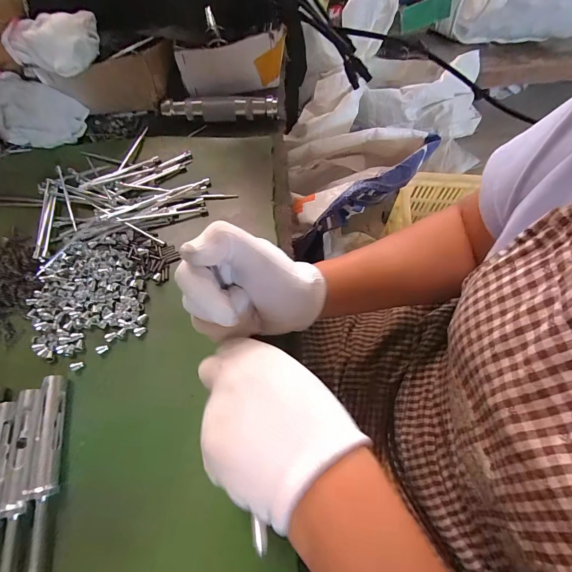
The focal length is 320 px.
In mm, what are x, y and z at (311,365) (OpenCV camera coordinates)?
(32, 99, 400)

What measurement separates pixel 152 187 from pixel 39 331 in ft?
0.590

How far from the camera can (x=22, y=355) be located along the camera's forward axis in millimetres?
289

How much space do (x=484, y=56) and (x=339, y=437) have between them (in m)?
1.315

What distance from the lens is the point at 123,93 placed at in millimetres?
384

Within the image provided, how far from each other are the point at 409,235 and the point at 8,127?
0.444 m

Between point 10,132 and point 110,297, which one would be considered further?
point 10,132

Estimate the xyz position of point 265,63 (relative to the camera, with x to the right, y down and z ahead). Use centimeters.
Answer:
(-2.6, -27.6, 39.7)

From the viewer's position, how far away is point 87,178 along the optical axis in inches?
13.88

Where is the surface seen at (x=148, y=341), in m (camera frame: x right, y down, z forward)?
(-0.125, 0.050, 0.290)

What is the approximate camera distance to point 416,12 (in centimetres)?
88.5

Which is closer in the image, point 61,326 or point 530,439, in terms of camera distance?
point 530,439

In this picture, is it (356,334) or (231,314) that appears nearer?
(231,314)

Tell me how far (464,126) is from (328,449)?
1024 mm

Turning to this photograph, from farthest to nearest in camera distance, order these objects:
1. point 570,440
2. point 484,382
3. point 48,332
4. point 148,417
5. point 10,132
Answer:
point 10,132
point 48,332
point 148,417
point 484,382
point 570,440

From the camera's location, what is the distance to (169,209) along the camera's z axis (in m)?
0.339

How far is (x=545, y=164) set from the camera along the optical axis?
0.209m

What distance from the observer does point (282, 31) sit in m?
0.385

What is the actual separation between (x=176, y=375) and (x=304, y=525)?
0.165m

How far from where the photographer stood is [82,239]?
0.328 m

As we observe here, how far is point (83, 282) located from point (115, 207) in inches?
3.35

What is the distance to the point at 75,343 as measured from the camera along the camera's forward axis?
0.951ft

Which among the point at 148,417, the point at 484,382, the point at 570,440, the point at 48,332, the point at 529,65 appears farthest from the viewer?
the point at 529,65
